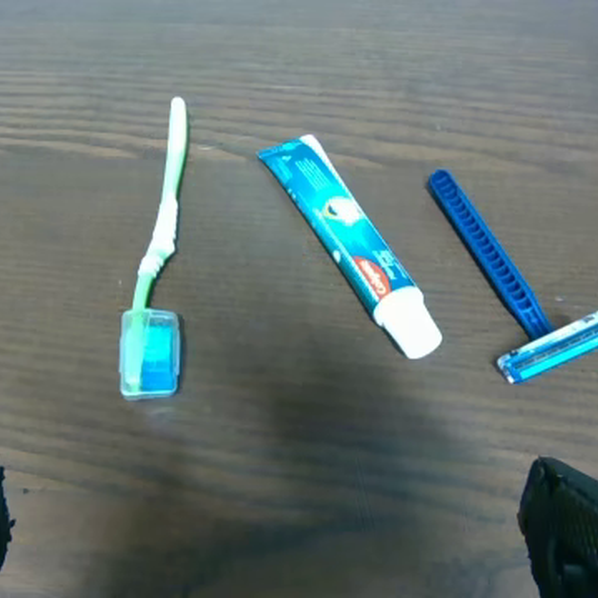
Would sliding the toothpaste tube at 387,291 leftward in the image start closing the horizontal gap to the blue razor at 560,346?
[1] no
[2] yes
1

If this image is rotated 90 degrees clockwise, would the toothpaste tube at 387,291 end up above or below the gripper?
[1] below
[2] above
1

Where should a robot be, right or left of the blue razor at 560,346, to push it away from the side edge of the picture it's nearest?
[1] left
[2] right
2

